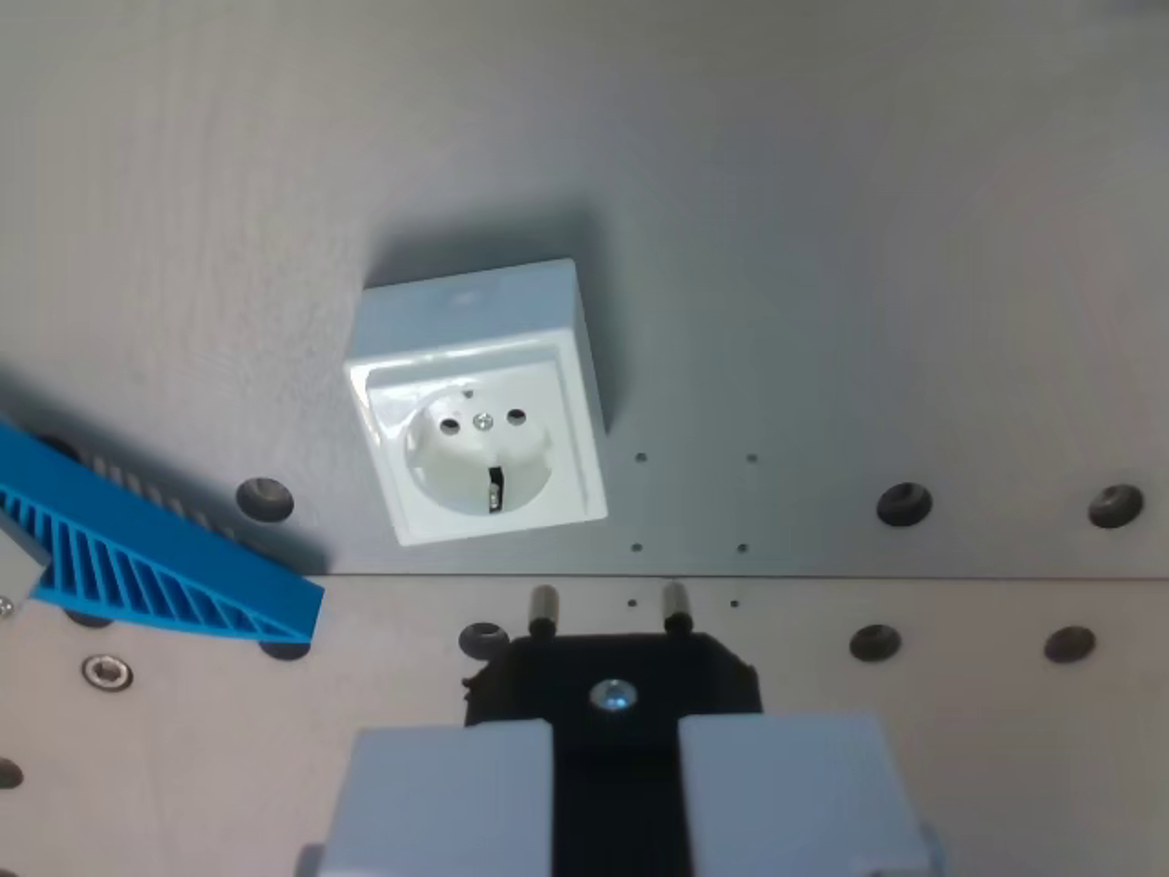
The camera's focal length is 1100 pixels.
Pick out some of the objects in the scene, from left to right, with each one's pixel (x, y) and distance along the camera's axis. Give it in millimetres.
- blue plastic part: [115, 554]; 322 mm
- white power socket: [475, 393]; 281 mm

